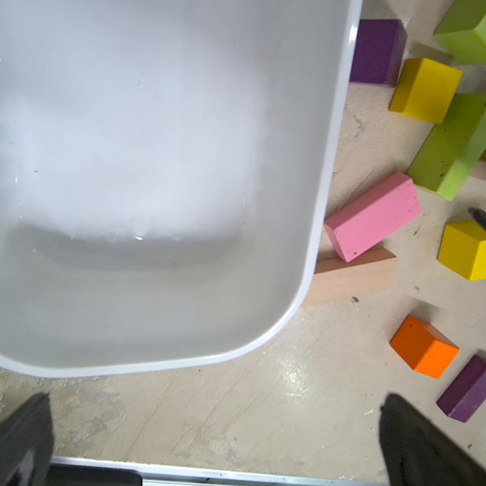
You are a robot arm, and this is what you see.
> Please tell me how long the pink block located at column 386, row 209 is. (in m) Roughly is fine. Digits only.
0.06
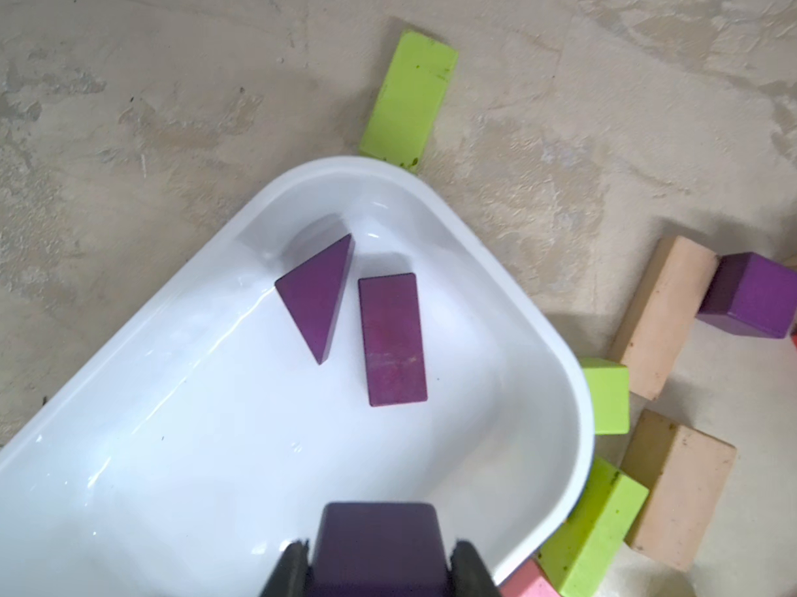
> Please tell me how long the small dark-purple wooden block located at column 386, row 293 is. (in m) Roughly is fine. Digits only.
0.06
